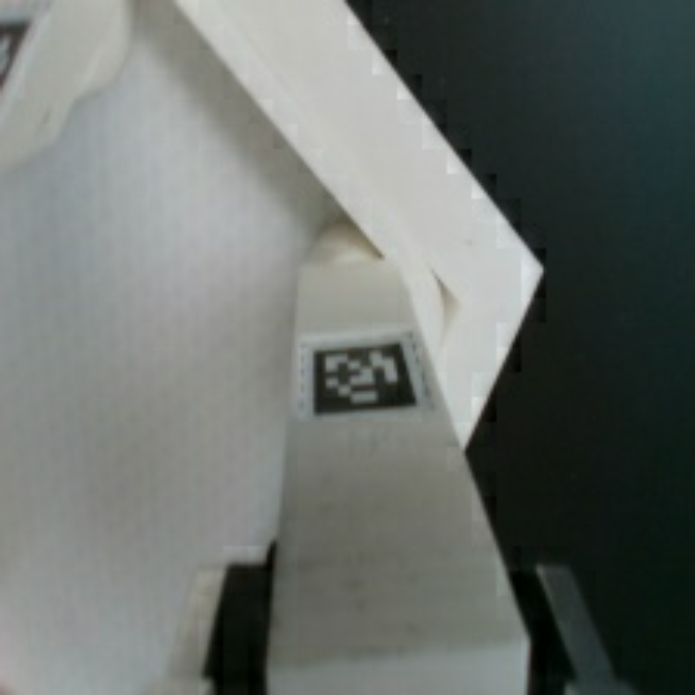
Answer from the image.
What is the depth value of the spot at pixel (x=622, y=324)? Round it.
It's roughly 20 centimetres from the lens.
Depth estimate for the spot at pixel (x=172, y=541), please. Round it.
Roughly 20 centimetres.
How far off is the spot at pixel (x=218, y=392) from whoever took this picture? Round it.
The spot at pixel (x=218, y=392) sits about 19 centimetres away.
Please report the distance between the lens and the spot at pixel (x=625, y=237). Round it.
I'd say 20 centimetres.
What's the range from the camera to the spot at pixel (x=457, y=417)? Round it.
Looks like 17 centimetres.
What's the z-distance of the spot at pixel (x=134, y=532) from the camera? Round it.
The camera is 20 centimetres from the spot at pixel (x=134, y=532).
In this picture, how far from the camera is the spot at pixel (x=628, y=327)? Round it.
Estimated at 20 centimetres.
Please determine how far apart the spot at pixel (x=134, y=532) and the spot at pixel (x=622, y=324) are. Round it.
Somewhere around 20 centimetres.
